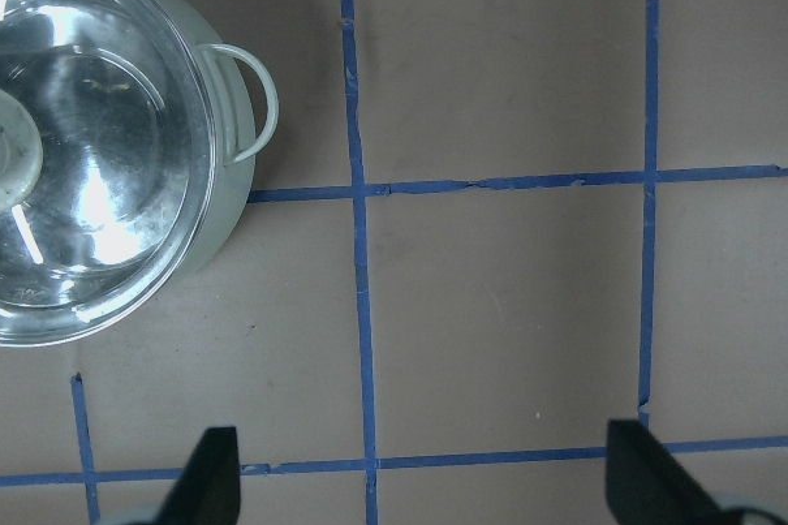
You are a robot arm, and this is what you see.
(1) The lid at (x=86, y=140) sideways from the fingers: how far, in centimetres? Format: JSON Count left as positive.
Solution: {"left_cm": 22}
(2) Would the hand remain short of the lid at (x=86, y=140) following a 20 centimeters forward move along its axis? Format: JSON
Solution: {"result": true}
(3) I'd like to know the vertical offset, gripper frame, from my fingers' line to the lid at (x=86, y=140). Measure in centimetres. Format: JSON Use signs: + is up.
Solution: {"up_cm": 8}
